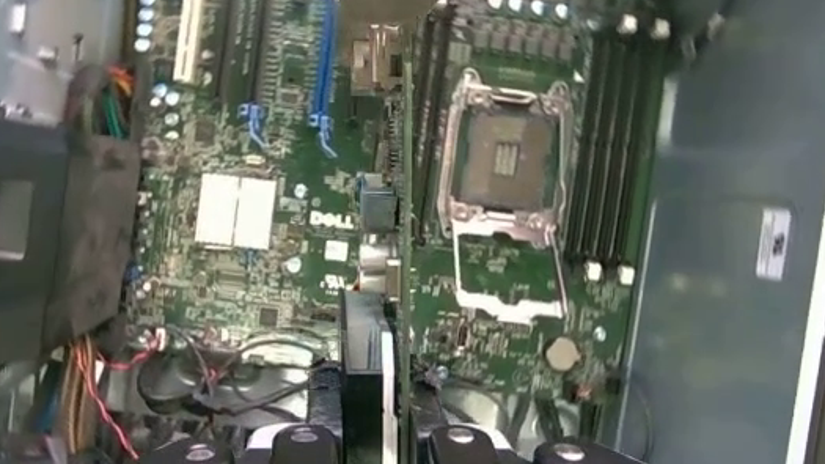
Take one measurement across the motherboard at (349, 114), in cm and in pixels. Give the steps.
True size ≈ 30.7 cm
Edges: (148, 94), (653, 145)
Size in pixels = sqrt((653 - 148)^2 + (145 - 94)^2) = 508 px
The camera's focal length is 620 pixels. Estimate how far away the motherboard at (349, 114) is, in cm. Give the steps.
Depth = focal length * true size / size in pixels = 620 * 30.7 / 508 = 37.5 cm
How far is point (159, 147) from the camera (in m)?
0.370
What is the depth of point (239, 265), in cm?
37.3
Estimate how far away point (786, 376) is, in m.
0.244
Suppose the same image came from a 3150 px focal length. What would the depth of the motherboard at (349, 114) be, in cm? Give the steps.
Depth = focal length * true size / size in pixels = 3150 * 30.7 / 508 = 190.4 cm
